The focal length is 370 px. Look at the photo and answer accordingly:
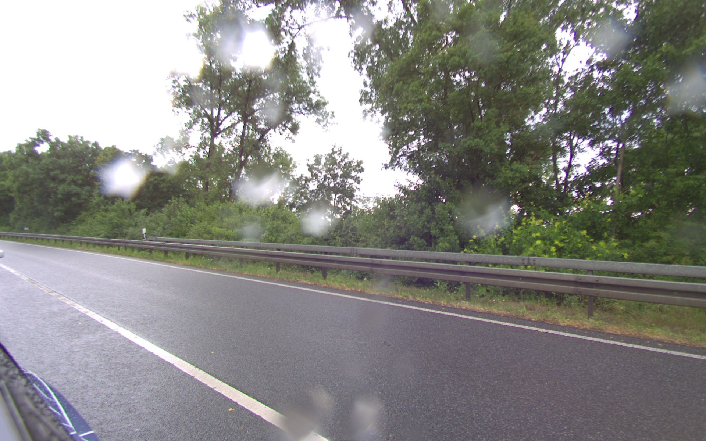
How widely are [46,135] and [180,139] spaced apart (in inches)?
596

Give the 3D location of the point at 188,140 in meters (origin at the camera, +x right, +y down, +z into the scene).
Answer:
(-15.25, -7.36, 35.24)

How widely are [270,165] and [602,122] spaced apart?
114 feet

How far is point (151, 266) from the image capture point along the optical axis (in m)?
13.3

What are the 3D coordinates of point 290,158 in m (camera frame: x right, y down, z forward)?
(-7.72, -7.95, 49.33)

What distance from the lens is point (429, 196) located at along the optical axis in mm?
10363

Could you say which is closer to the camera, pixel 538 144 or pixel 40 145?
pixel 538 144

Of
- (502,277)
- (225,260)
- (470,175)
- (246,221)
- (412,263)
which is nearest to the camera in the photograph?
(502,277)

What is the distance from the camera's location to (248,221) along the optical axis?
1617cm

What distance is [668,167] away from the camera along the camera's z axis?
7.95 meters

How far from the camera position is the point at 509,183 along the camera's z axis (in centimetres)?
891

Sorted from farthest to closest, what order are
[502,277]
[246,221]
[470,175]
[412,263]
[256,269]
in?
1. [246,221]
2. [256,269]
3. [470,175]
4. [412,263]
5. [502,277]

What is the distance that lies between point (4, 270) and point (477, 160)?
15.6 metres

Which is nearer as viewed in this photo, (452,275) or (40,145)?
(452,275)

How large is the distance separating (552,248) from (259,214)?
38.1 feet

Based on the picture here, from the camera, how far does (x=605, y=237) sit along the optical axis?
8228 millimetres

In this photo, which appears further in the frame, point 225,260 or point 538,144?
point 225,260

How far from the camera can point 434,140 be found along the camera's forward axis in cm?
1071

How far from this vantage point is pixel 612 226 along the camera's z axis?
8.08 metres

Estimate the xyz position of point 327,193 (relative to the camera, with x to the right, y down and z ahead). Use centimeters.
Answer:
(-239, -298, 4409)

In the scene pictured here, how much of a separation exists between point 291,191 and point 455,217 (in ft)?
132

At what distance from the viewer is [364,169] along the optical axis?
1652 inches

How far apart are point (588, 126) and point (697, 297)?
5713 mm
